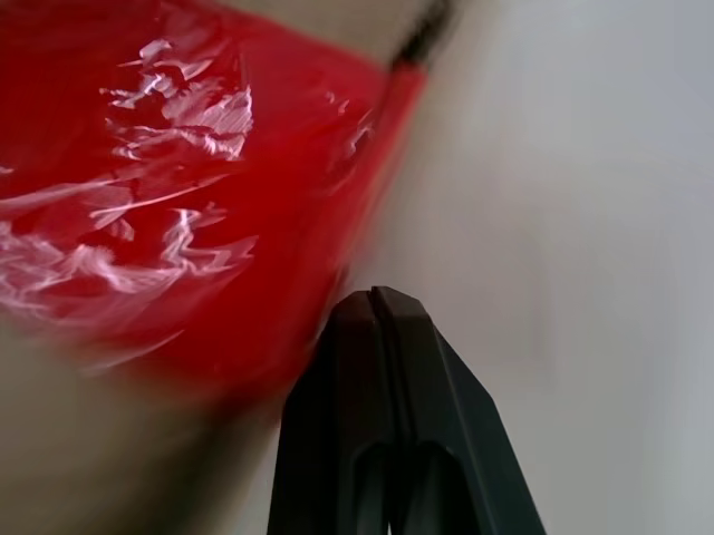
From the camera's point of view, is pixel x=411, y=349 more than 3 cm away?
yes
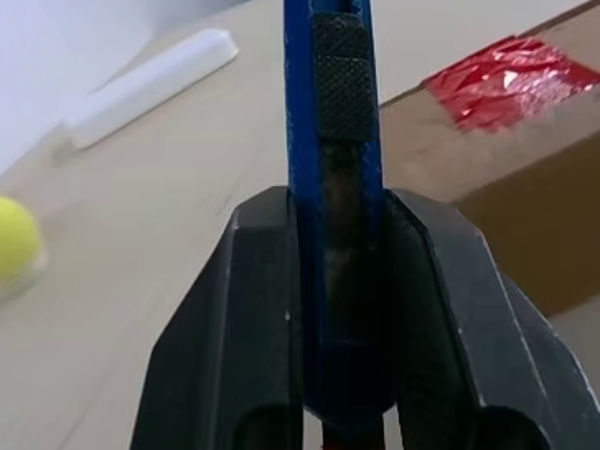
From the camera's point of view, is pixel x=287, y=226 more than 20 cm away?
no
